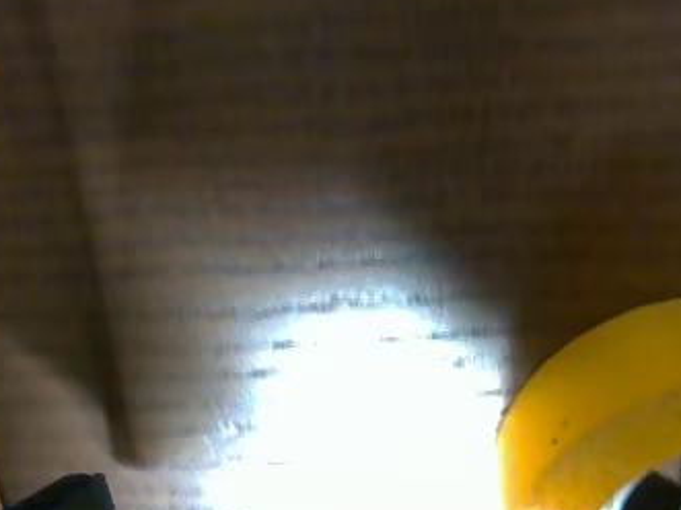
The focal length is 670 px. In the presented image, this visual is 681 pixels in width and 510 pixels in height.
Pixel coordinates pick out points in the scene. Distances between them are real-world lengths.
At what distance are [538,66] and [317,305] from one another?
42 millimetres

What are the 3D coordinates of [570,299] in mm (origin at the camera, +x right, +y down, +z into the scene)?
(31, 6, 87)

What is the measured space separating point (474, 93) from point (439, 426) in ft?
0.158

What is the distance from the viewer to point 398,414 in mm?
98

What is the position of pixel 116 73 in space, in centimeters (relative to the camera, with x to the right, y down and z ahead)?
(-2.8, -2.3, 8.6)

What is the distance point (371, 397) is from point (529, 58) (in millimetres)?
51

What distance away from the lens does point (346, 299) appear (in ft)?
0.303

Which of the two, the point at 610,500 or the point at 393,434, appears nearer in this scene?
the point at 610,500

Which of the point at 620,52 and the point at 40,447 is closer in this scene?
the point at 620,52

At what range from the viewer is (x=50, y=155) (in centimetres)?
9.1

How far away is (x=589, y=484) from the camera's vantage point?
0.076 meters

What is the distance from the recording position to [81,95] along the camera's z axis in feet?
0.289

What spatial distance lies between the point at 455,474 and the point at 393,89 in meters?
0.058

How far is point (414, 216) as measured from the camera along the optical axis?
8.7cm

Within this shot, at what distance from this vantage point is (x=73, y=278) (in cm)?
9.8

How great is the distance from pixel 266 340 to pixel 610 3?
0.204 feet

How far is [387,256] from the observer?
8.9 cm

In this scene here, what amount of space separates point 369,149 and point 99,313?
4.6 cm

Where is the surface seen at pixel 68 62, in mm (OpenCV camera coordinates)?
(-34, -24, 87)

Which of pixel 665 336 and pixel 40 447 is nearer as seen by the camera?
pixel 665 336

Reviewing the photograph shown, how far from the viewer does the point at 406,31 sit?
7.9cm
